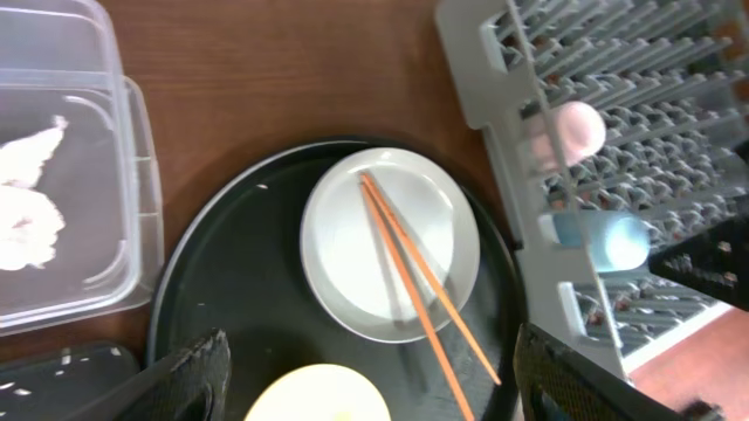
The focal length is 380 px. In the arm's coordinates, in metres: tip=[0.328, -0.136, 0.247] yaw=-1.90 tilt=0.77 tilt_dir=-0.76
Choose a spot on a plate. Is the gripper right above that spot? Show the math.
Plate: pixel (346, 259)
Where the gripper would land: (260, 311)
Error right in the picture ≈ 0.076 m
Error up in the picture ≈ 0.049 m
Picture right, in the arm's axes = (cos(yaw), sin(yaw)) = (cos(-1.90), sin(-1.90)) = (-0.323, -0.946)
Picture up, in the arm's axes = (-sin(yaw), cos(yaw)) = (0.946, -0.323)
Move = error right × picture right + error up × picture up = 0.076 × (-0.323, -0.946) + 0.049 × (0.946, -0.323) = (0.022, -0.088) m
Target = tip + move = (0.328, -0.136) + (0.022, -0.088) = (0.350, -0.224) m
Length of the move = √(0.022² + (-0.088)²) = 0.091 m
Lined up (within 0.02 m)? 0.091 ≥ 0.02, so no
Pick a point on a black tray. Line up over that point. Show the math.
Black tray: pixel (235, 290)
Where the gripper would land: (260, 311)
Error right in the picture ≈ -0.022 m
Error up in the picture ≈ 0.018 m
Picture right, in the arm's axes = (cos(yaw), sin(yaw)) = (cos(-1.90), sin(-1.90)) = (-0.323, -0.946)
Picture up, in the arm's axes = (-sin(yaw), cos(yaw)) = (0.946, -0.323)
Move = error right × picture right + error up × picture up = -0.022 × (-0.323, -0.946) + 0.018 × (0.946, -0.323) = (0.024, 0.015) m
Target = tip + move = (0.328, -0.136) + (0.024, 0.015) = (0.352, -0.121) m
Length of the move = √(0.024² + 0.015²) = 0.028 m
Lined up already (within 0.02 m)? 0.028 ≥ 0.02, so no
